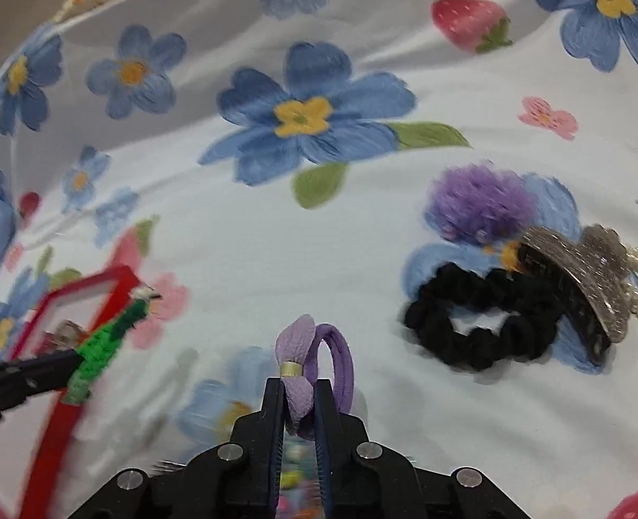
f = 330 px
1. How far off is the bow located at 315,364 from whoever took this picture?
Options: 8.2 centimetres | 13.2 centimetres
13.2 centimetres
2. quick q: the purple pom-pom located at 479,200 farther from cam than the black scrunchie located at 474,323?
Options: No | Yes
Yes
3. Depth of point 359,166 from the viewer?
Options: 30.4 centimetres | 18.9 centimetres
30.4 centimetres
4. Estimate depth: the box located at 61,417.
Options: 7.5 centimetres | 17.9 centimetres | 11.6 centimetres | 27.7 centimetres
17.9 centimetres
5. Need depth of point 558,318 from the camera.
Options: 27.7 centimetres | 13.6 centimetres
13.6 centimetres
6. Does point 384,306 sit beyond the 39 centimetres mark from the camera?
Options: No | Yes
No
